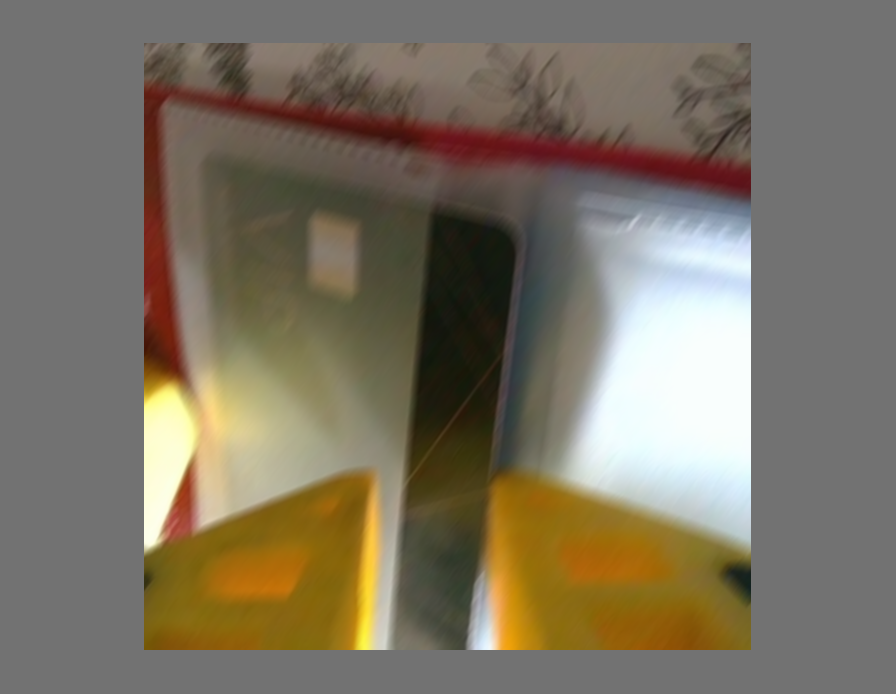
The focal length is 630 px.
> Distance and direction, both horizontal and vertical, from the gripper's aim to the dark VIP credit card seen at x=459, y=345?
3 mm right / 28 mm up
